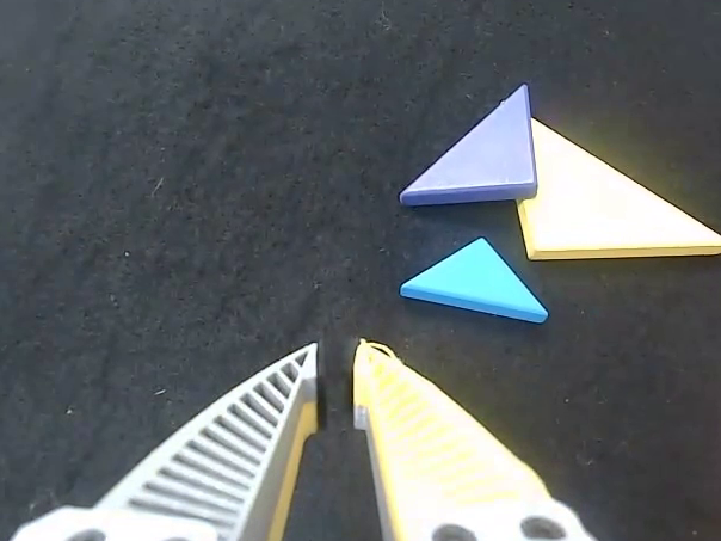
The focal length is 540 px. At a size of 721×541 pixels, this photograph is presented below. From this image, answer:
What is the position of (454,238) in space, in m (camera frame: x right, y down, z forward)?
(0.034, -0.012, 0.199)

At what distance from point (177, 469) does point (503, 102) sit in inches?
6.84

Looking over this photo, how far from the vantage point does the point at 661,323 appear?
186 mm

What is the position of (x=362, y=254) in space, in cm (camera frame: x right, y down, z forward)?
(0.1, -0.6, 19.6)

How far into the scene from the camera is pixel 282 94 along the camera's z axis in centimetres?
22.8

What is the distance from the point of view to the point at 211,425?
0.101 metres

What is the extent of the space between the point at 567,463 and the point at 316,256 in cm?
10.4

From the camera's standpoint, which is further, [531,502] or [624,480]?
[624,480]

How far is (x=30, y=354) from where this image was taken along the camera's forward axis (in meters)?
0.178

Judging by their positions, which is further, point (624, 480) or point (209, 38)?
point (209, 38)

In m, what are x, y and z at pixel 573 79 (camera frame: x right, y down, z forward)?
(0.091, -0.082, 0.235)

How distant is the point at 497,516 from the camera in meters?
0.079

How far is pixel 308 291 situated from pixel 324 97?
8.9 cm

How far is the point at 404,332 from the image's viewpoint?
0.601 feet

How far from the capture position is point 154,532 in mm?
73

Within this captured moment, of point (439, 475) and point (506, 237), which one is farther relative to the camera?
point (506, 237)

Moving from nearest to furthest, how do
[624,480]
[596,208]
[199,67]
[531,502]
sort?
[531,502] < [624,480] < [596,208] < [199,67]

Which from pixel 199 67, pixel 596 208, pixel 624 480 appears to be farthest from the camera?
pixel 199 67

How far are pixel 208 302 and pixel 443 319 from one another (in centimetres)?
8.1

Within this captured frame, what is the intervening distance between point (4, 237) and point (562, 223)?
20.2 cm

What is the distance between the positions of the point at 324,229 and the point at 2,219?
12.0cm

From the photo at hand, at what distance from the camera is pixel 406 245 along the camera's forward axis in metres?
0.198

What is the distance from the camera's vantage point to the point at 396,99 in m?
0.228
